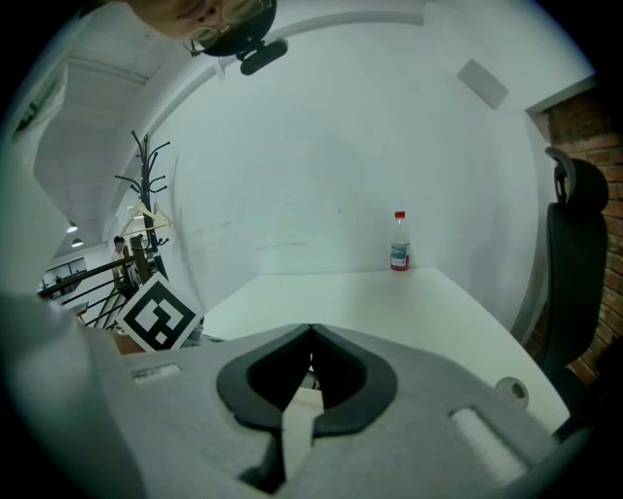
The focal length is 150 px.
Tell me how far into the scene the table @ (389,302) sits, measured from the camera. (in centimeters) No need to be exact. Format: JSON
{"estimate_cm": 36}

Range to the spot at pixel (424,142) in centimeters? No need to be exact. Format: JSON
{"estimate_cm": 41}

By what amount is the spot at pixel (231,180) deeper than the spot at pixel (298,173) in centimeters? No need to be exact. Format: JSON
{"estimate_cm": 9}

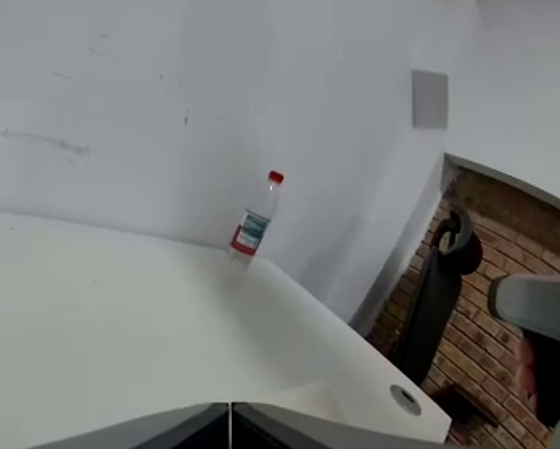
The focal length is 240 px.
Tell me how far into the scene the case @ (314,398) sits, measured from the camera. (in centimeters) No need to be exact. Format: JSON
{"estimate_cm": 25}

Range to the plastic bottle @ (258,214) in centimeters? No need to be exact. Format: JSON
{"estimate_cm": 54}

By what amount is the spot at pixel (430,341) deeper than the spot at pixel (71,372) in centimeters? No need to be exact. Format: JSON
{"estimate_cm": 55}

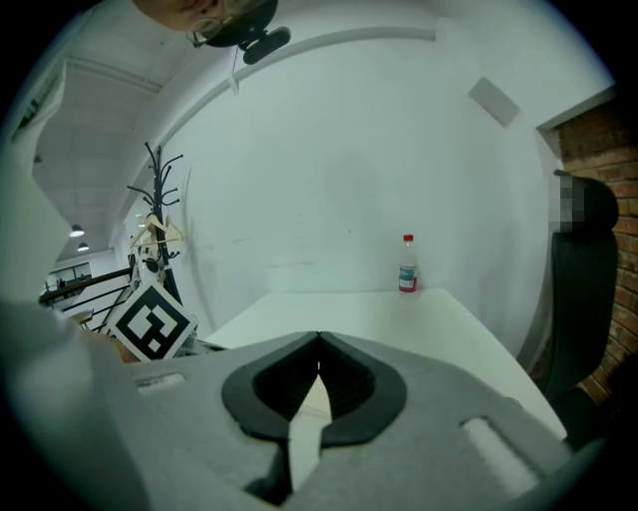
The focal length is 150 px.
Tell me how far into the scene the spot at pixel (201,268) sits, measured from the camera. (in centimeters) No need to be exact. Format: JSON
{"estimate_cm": 92}

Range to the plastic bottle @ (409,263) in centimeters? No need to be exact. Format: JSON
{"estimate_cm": 45}

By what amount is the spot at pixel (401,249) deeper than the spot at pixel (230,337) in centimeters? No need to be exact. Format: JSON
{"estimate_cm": 15}

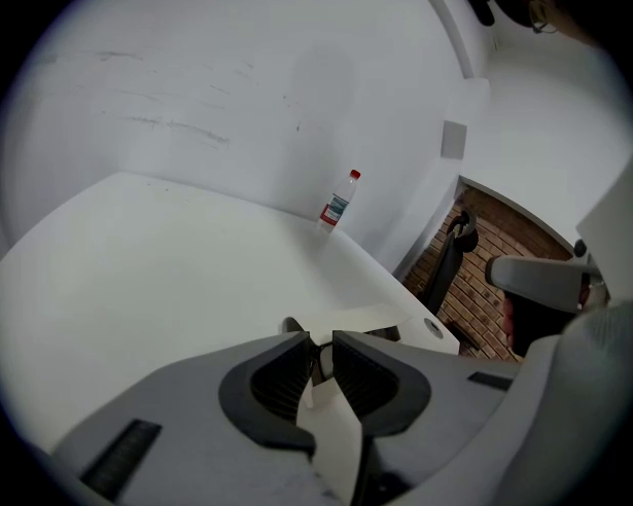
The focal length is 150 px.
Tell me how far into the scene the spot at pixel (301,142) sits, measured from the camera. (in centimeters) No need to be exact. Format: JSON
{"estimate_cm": 41}

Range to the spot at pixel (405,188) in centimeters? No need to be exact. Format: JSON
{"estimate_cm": 76}

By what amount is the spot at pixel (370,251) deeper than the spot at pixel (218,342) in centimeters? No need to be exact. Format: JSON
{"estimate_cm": 83}

